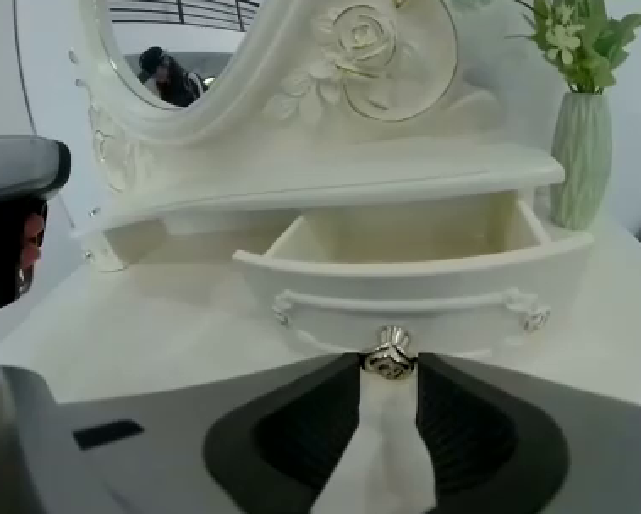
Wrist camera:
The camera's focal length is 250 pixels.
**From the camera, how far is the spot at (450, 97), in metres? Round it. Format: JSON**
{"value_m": 0.18}

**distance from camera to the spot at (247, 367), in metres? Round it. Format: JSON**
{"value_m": 0.19}

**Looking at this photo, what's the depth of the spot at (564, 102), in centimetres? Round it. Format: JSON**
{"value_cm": 12}

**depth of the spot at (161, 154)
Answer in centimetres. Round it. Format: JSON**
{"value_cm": 37}

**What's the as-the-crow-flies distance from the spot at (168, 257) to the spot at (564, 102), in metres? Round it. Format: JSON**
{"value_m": 0.52}

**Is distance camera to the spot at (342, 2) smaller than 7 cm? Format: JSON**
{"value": false}

